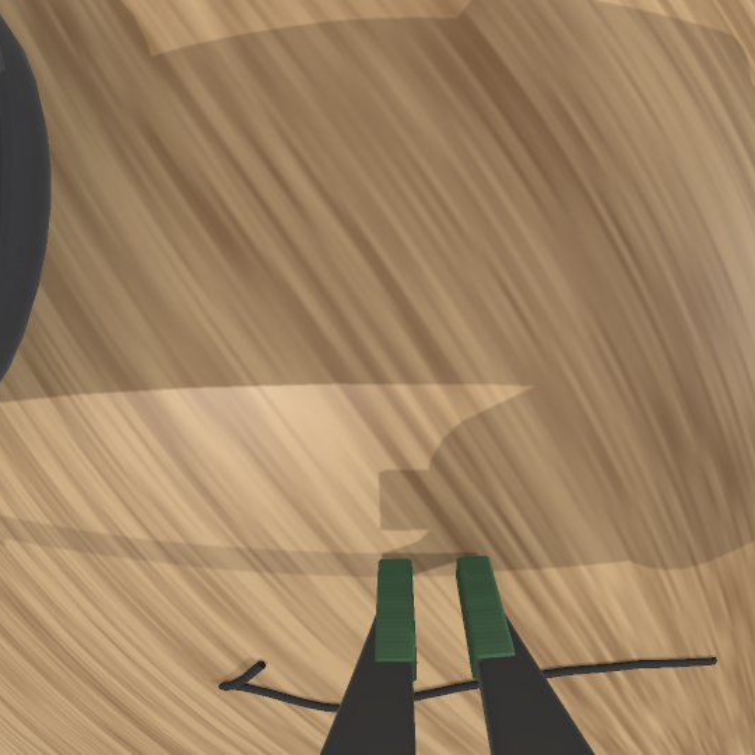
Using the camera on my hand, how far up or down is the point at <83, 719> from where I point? Down by 4.6 inches.
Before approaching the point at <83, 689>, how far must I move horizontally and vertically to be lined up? Left by 5.9 inches, then down by 3.6 inches.
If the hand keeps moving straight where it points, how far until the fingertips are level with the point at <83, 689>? 0.2 inches.
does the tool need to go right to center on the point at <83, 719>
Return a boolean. False
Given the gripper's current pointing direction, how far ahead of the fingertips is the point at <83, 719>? 0.2 inches.
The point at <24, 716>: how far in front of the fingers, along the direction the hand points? 0.3 inches.
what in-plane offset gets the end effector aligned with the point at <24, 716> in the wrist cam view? Left by 8.4 inches, then down by 5.5 inches.
